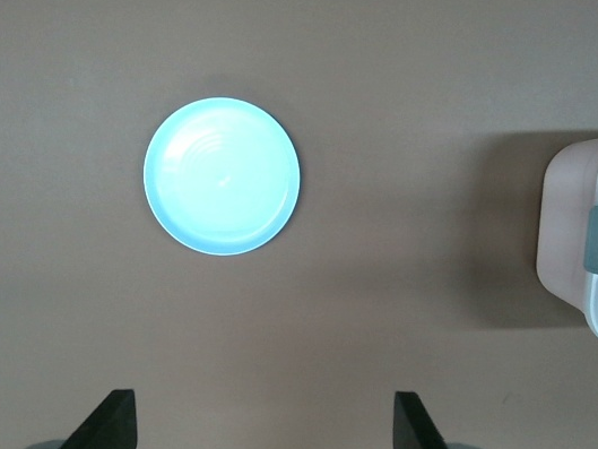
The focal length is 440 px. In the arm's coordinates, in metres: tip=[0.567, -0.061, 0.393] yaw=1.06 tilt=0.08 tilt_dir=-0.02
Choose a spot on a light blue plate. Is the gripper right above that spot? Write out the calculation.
Light blue plate: at (222, 161)
Spot straight below the gripper: (272, 250)
Error right in the picture ≈ -0.058 m
Error up in the picture ≈ 0.112 m
Picture right, in the arm's axes = (cos(yaw), sin(yaw)) = (cos(1.06), sin(1.06)) = (0.489, 0.872)
Picture up, in the arm's axes = (-sin(yaw), cos(yaw)) = (-0.872, 0.489)
Move = error right · picture right + error up · picture up = -0.058 · (0.489, 0.872) + 0.112 · (-0.872, 0.489) = (-0.126, 0.004) m
Target = tip + move = (0.567, -0.061) + (-0.126, 0.004) = (0.441, -0.057) m
Distance to move = √((-0.126)² + 0.004²) = 0.126 m
Lined up (within 0.02 m)? 0.126 ≥ 0.02, so no
